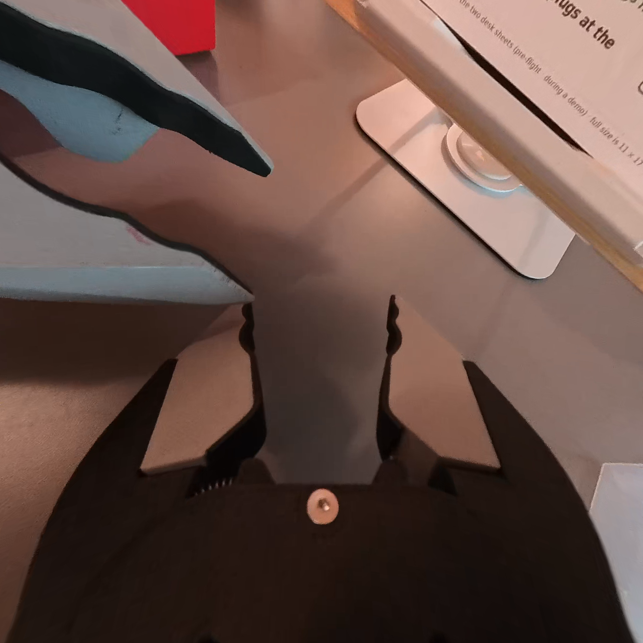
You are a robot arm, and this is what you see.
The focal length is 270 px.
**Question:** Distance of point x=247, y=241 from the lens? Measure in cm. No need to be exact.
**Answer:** Relative to the camera, point x=247, y=241 sits at a depth of 18 cm.

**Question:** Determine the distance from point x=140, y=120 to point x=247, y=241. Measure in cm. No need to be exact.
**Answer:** Point x=247, y=241 lies at a distance from point x=140, y=120 of about 8 cm.

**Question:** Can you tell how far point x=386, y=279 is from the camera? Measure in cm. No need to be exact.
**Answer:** In camera coordinates, point x=386, y=279 has a depth of 19 cm.

